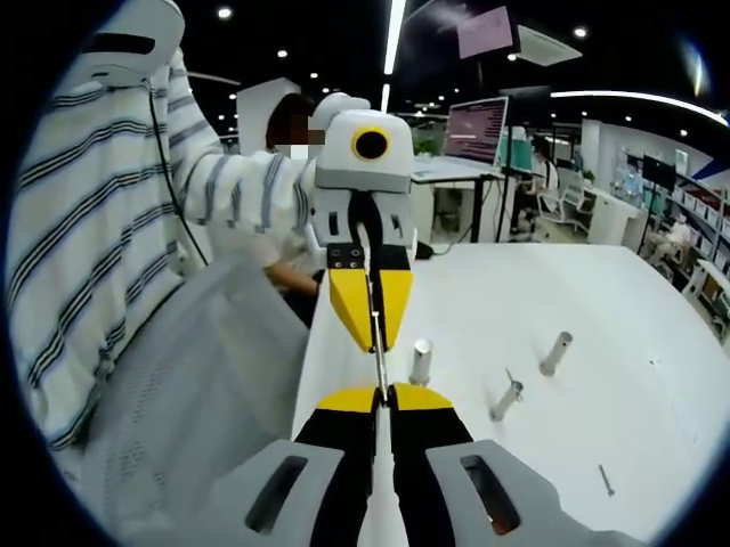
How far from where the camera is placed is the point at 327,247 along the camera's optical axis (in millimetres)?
148

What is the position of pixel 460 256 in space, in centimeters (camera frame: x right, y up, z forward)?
(19.2, 5.1, 53.7)

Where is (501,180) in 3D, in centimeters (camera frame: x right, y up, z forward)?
(103.3, 81.8, 170.9)

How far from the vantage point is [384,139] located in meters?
0.147

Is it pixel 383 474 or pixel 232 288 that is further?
pixel 232 288

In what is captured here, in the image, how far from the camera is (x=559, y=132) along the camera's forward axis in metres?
3.472

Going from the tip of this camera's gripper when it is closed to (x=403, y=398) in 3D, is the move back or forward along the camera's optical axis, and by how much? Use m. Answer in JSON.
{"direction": "back", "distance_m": 0.031}

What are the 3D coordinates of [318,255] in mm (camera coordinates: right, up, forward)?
(-37, 15, 152)

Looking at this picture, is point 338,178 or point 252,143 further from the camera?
point 252,143

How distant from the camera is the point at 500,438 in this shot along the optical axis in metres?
0.191

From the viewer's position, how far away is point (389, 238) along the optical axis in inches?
6.49

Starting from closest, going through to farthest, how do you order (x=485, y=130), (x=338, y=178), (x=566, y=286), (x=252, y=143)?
(x=338, y=178) → (x=566, y=286) → (x=485, y=130) → (x=252, y=143)

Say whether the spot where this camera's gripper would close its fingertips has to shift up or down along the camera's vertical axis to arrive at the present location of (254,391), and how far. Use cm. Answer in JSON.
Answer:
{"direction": "down", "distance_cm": 6.8}

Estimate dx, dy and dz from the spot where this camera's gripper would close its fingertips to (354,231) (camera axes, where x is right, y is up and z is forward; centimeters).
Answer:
(-2.0, 9.5, 4.4)

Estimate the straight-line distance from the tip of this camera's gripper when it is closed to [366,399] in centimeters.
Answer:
3.7

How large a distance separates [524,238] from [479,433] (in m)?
2.601

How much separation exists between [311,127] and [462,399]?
314 mm

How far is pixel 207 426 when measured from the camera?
0.537ft

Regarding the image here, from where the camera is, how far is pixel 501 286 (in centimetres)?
42.8

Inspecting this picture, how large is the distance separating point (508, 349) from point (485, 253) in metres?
0.308

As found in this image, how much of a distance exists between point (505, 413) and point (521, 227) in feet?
8.574

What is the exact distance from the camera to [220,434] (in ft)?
0.561

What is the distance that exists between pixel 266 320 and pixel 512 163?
6.460ft

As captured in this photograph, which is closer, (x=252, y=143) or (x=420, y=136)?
(x=252, y=143)

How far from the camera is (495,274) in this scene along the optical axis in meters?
0.469

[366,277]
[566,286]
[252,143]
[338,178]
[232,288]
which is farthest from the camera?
[252,143]

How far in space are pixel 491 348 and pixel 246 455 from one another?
336 millimetres
